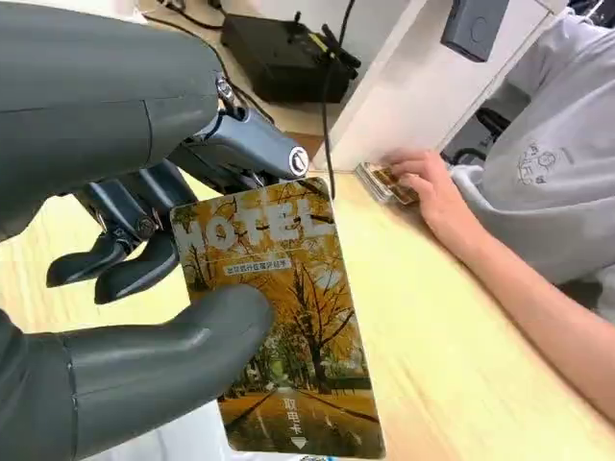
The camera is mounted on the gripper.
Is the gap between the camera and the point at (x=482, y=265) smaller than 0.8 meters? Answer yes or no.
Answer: yes
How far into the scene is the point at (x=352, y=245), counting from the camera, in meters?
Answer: 0.401 meters
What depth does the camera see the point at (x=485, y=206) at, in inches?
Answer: 23.7 inches
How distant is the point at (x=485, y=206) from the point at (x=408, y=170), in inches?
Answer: 6.6 inches
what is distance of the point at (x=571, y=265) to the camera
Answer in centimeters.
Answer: 52.8 centimeters
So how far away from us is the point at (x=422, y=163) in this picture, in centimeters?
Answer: 50.1 centimeters
